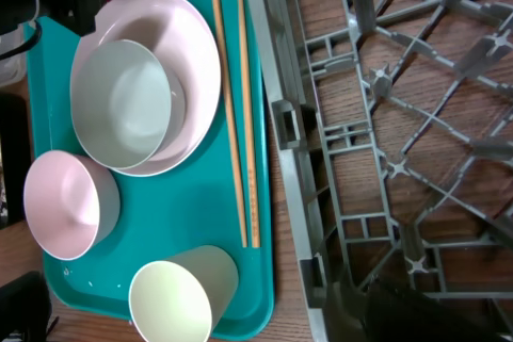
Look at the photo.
Given the cup and the pale plate at (150,17), the object closer to the gripper's fingertips is the cup.
The move from the teal tray at (177,221) to the cup at (183,287) in camera left/right, up/down and forward/back is 1.2 centimetres to the right, 4.1 centimetres down and 7.8 centimetres back.
